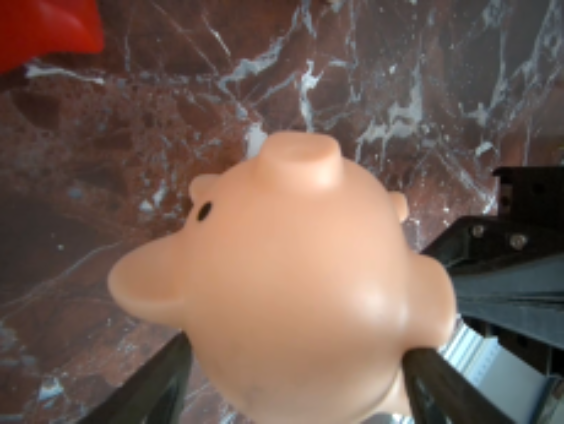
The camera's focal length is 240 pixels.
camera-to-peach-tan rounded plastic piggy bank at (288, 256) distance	6.6 cm
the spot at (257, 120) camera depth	14.7 cm
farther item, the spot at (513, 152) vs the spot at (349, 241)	The spot at (513, 152)
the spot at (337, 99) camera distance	16.3 cm
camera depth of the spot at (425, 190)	21.5 cm
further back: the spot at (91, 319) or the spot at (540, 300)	The spot at (91, 319)
